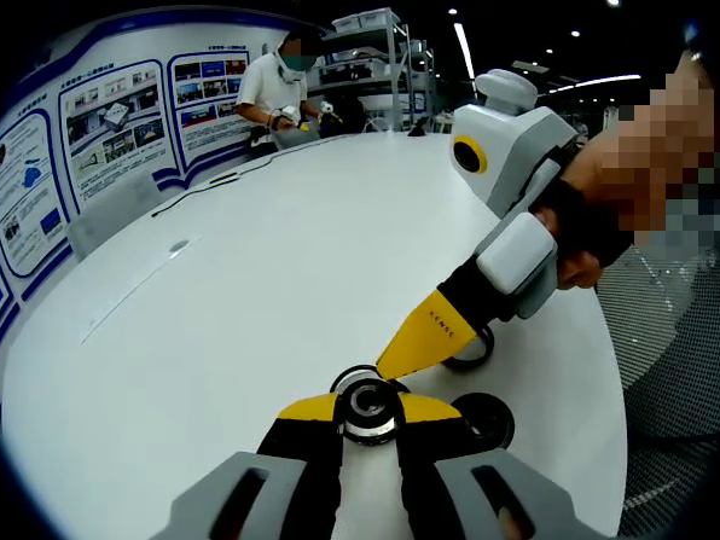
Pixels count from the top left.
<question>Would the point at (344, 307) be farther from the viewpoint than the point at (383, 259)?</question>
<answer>No.</answer>
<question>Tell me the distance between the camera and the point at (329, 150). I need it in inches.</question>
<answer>About 38.9 inches.</answer>
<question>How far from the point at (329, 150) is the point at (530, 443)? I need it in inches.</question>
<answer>About 43.2 inches.</answer>
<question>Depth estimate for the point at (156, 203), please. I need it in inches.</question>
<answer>About 29.7 inches.</answer>
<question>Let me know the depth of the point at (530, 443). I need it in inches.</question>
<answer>About 4.0 inches.</answer>
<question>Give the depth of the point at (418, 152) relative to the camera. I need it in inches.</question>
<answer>About 30.8 inches.</answer>
